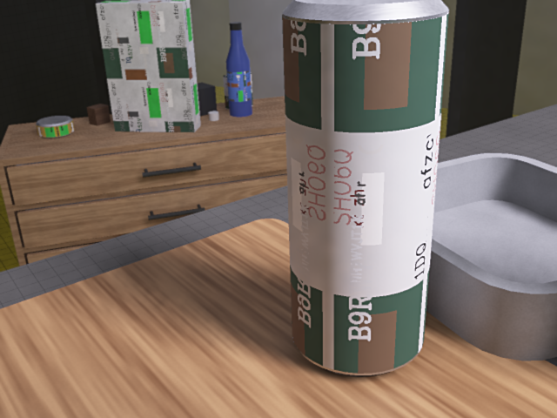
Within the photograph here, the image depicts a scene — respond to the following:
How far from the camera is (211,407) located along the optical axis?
219 mm

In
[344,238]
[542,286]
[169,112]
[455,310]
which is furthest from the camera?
[169,112]

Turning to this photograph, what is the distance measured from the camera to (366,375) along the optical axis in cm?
22.8

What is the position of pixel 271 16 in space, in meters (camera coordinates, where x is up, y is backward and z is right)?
(0.573, -1.831, -0.022)

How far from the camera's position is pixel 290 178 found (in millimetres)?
215

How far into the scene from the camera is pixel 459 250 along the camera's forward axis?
0.313 m

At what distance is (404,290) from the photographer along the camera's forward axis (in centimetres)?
21.5

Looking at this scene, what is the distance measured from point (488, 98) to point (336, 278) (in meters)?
2.209

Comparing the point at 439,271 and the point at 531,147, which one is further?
the point at 531,147

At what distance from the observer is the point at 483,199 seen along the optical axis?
368mm

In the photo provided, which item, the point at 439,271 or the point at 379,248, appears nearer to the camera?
the point at 379,248

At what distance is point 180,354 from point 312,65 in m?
0.129

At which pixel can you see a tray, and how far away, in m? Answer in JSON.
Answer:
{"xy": [502, 240], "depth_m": 0.321}

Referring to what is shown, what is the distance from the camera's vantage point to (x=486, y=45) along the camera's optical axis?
2.140 m

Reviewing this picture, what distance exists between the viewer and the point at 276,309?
275mm

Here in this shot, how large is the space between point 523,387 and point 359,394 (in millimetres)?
60

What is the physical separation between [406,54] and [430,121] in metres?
0.026

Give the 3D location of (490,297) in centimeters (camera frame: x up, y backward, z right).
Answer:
(-3.3, -23.3, 8.0)
